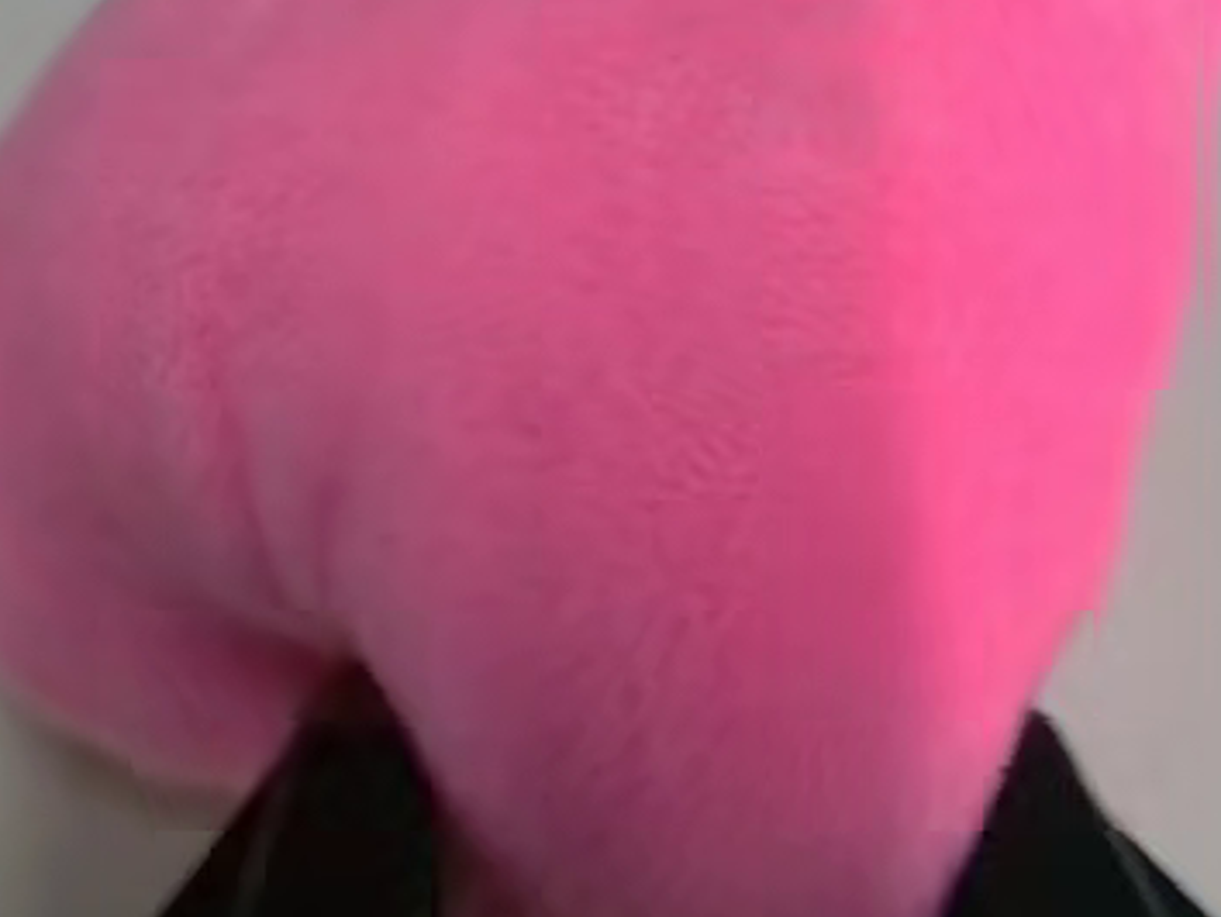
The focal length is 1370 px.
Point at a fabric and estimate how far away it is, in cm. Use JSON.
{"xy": [536, 287], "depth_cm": 6.4}
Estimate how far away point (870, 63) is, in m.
0.066
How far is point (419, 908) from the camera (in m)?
0.062
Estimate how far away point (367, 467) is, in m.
0.068
